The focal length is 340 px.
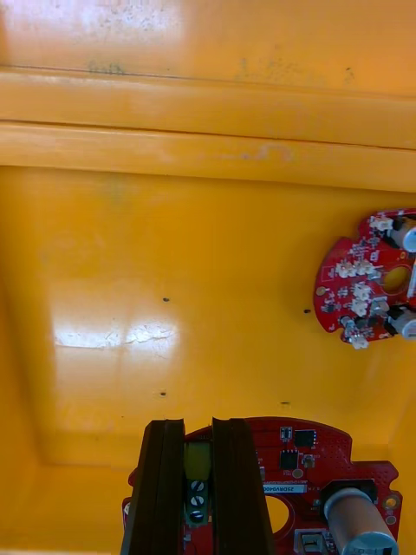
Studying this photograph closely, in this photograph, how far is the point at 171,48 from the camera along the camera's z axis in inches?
6.43

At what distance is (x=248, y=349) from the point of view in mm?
244

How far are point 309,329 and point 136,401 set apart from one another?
145 mm

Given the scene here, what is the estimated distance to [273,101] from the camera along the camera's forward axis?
0.12m

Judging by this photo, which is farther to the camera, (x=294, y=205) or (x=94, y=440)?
(x=94, y=440)

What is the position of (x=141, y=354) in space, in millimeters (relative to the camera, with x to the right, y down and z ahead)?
(-42, 62, 246)

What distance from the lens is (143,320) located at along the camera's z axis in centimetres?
23.3

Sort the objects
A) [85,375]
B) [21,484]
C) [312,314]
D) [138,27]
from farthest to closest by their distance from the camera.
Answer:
[21,484] → [85,375] → [312,314] → [138,27]

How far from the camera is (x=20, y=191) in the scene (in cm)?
19.5

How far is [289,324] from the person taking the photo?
233mm

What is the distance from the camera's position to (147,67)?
0.547 feet

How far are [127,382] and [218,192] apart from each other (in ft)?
0.52

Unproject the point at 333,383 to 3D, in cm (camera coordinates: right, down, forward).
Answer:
(10.2, 8.7, 25.8)

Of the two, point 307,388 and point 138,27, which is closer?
point 138,27

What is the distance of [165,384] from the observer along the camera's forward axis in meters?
0.26

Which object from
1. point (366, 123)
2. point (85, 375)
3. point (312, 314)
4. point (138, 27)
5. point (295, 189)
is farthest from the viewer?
point (85, 375)

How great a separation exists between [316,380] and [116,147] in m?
0.22

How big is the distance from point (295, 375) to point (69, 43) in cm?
24.9

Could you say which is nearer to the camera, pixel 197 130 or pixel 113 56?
pixel 197 130

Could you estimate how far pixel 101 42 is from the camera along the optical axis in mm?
163

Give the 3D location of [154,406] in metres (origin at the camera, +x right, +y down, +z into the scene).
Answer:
(-0.036, 0.109, 0.270)

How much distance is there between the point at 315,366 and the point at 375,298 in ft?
0.23

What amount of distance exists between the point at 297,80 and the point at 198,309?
14.4 centimetres
